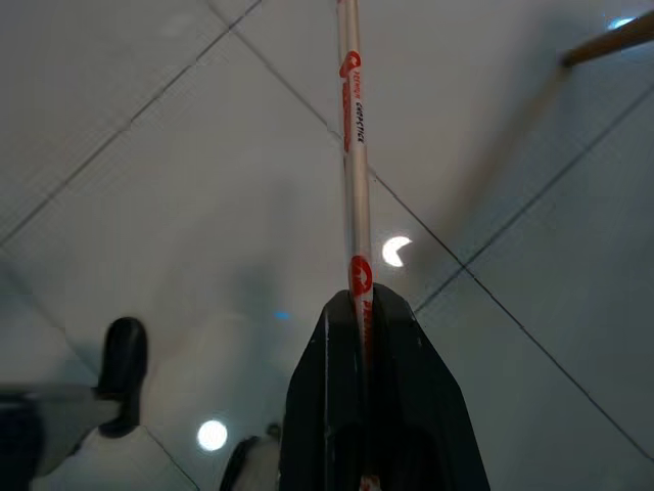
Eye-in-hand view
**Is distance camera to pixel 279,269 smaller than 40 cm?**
nope

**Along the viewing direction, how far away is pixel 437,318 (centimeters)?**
65.5 cm

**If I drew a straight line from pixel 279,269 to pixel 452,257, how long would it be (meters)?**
0.274 m

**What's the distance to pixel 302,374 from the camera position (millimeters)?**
76 mm

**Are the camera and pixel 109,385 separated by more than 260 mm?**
yep

